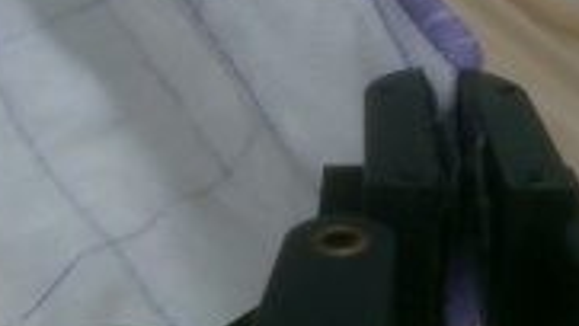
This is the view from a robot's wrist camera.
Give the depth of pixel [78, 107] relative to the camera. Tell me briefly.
In this image, the depth of pixel [78, 107] is roughly 0.239 meters.
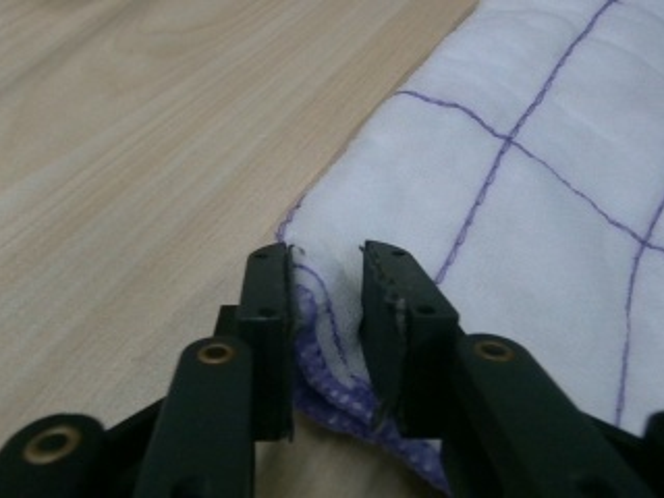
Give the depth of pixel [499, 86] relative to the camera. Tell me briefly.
In this image, the depth of pixel [499, 86] is roughly 0.160 meters.
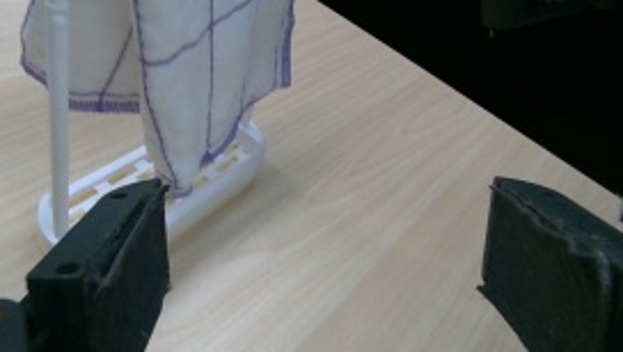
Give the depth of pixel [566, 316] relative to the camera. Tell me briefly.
In this image, the depth of pixel [566, 316] is roughly 0.076 meters.
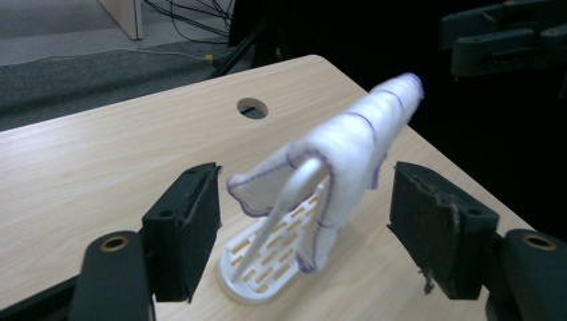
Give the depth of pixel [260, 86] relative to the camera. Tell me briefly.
In this image, the depth of pixel [260, 86] is roughly 0.490 meters.
